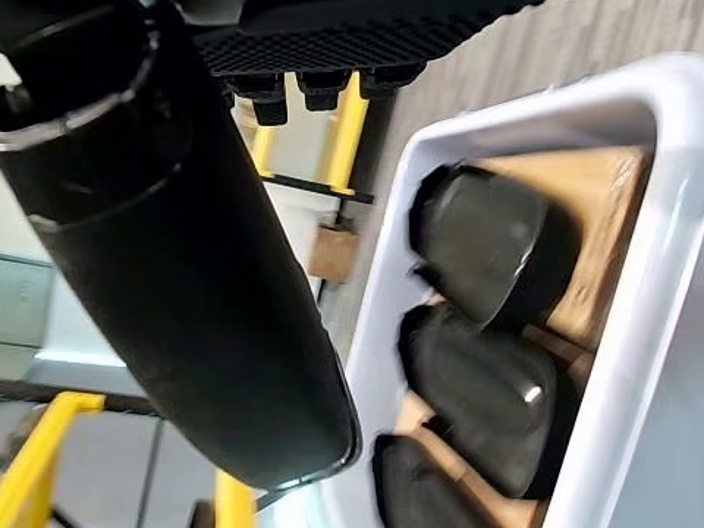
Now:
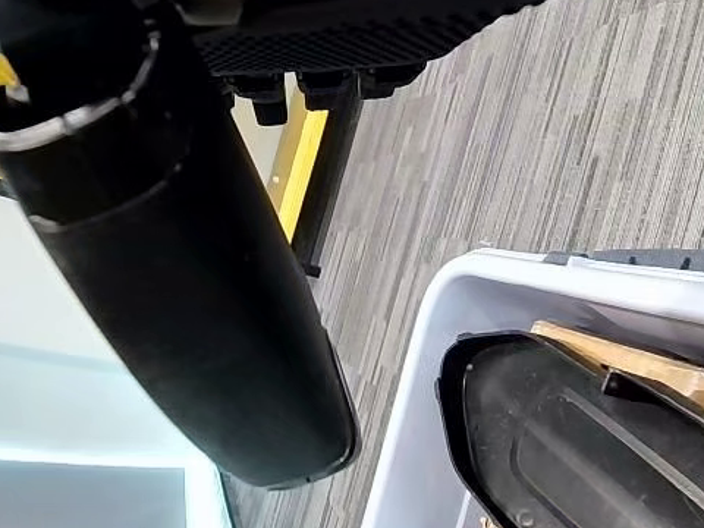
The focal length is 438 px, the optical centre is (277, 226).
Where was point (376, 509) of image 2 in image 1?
[372, 295]
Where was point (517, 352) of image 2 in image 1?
[440, 183]
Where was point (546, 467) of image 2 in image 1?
[442, 230]
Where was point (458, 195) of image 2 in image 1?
hidden
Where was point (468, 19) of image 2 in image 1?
on the gripper
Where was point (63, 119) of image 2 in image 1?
on the gripper
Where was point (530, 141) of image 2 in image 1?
[533, 65]
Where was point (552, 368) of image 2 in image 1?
[451, 184]
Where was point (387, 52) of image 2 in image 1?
on the gripper
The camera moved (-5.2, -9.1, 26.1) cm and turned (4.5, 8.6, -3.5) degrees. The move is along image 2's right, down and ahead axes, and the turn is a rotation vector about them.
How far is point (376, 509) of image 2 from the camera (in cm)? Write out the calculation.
Same point in image 1: (372, 295)
Lens distortion: small
Corrected for the turn = (372, 295) rotated by (-4.5, -8.6, 3.5) degrees = (300, 333)
Disparity in y = 333 - 509 = -176 px
Pixels from centre = 333 - 226 = 107 px
Depth = (focal length * move down - pixels from centre * move ahead) / disparity = (438 * (-9.1) - 107 * 26.1) / (-176) = (-3985.8 - 2792.7) / (-176) = -6778.5 / (-176) = 38.5 cm
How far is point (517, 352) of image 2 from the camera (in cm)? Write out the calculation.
Same point in image 1: (440, 183)
Lens distortion: small
Corrected for the turn = (440, 183) rotated by (-4.5, -8.6, 3.5) degrees = (369, 226)
Disparity in x = 369 - 517 = -148 px
Pixels from centre = 369 - 277 = 92 px
Depth = (focal length * move right - pixels from centre * move ahead) / disparity = (438 * (-5.2) - 92 * 26.1) / (-148) = (-2277.6 - 2401.2) / (-148) = -4678.8 / (-148) = 31.6 cm
